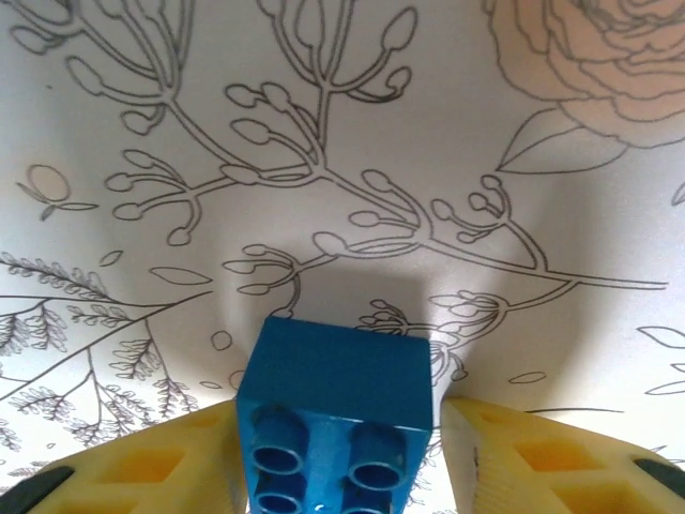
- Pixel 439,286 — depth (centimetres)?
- Roughly 7.1cm from the viewpoint.
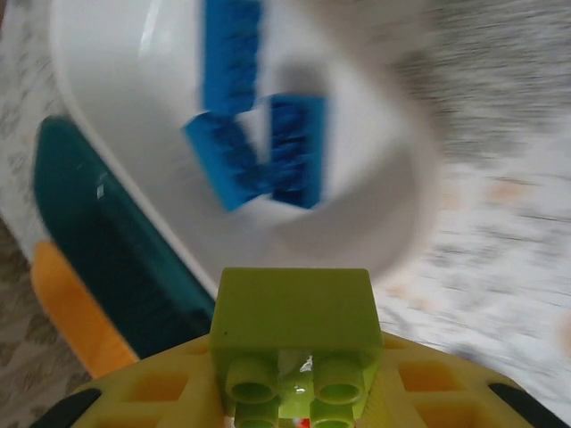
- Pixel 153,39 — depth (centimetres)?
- Roughly 25.1cm from the viewpoint.
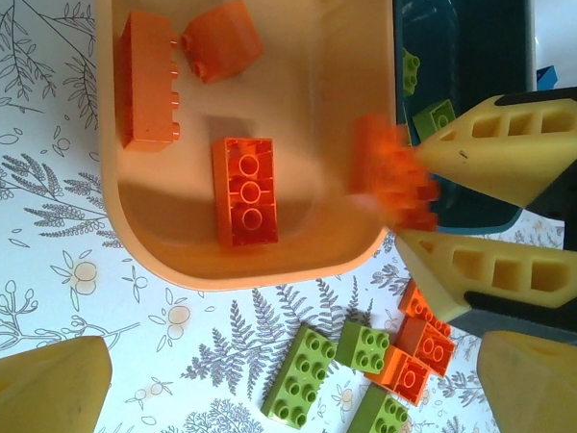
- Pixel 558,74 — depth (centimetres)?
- Roughly 43.5cm from the viewpoint.
